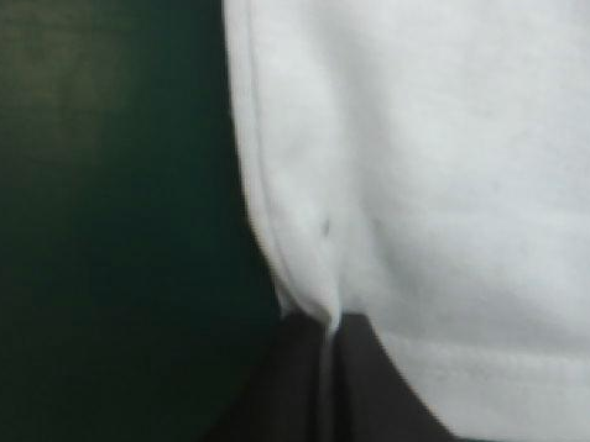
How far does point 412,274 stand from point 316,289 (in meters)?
0.02

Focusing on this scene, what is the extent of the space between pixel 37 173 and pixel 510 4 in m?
0.09

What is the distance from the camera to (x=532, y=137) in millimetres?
111

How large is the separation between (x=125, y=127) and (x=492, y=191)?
67 millimetres

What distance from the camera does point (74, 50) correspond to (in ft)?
0.32

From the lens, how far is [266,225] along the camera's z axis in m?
0.11

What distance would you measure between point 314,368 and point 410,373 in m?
0.03

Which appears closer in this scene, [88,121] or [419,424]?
[419,424]

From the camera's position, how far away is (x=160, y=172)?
0.11m

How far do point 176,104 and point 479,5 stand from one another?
0.180 feet

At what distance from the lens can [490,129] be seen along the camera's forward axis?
0.11m

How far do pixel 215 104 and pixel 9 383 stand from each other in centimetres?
7.3

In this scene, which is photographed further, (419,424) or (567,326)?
(567,326)

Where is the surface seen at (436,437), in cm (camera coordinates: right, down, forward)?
(1.7, 2.7, 7.6)

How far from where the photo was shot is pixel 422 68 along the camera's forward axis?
10.6 centimetres

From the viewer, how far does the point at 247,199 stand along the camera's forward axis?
108 mm

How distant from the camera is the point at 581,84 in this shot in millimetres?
108

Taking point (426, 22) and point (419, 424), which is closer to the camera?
point (419, 424)

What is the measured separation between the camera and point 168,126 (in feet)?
0.34

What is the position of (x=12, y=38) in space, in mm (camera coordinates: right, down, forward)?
(-44, -29, 98)

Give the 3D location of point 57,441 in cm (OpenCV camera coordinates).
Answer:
(-4.9, 4.6, 13.3)
